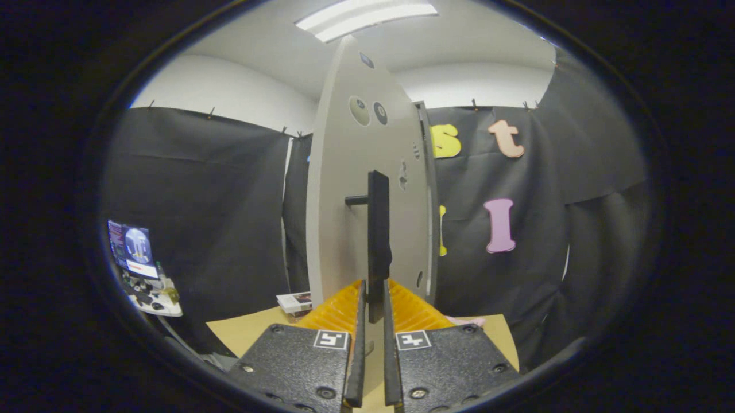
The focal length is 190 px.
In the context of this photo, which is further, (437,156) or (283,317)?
(437,156)

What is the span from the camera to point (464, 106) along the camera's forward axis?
90.2 centimetres

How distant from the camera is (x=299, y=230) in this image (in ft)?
3.980

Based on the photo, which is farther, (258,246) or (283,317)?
(258,246)

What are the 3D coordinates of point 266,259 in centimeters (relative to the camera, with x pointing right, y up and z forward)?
(-74.5, -41.4, 109.5)

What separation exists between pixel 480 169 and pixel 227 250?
5.295 ft

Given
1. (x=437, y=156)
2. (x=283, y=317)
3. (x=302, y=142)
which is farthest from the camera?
(x=302, y=142)

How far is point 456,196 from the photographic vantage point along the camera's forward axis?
0.894m

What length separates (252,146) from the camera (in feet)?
3.554

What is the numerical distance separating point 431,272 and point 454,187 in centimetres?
63.7

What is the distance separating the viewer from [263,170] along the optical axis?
1.160 meters

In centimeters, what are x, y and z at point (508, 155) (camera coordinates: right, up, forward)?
(74.6, 33.1, 77.0)

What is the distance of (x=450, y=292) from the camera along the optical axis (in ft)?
2.731

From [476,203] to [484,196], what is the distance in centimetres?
6.4

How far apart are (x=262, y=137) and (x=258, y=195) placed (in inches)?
21.00

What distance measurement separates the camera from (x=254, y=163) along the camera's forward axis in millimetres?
1100

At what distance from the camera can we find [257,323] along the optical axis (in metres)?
0.568

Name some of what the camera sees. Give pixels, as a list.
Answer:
- pale grey cabinet door (345,189)
